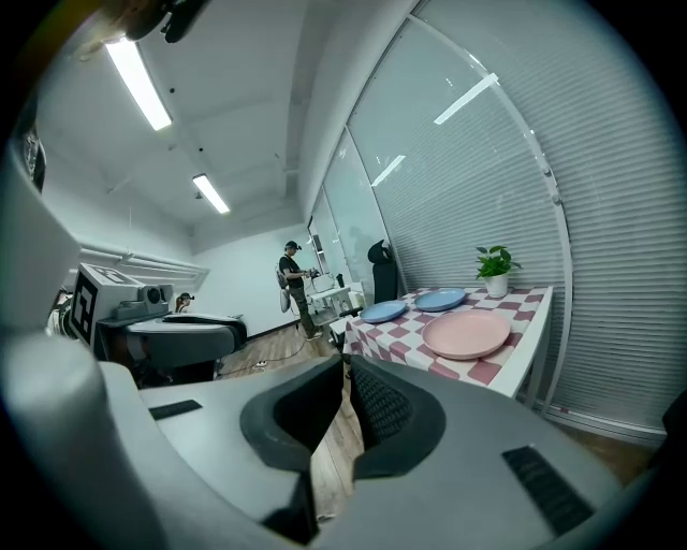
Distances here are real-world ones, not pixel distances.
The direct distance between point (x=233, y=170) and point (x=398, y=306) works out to 3.558 metres.
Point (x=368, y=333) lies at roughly 0.660 metres from the camera.
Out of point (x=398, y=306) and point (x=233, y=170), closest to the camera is point (x=398, y=306).
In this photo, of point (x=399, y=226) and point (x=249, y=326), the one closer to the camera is point (x=399, y=226).
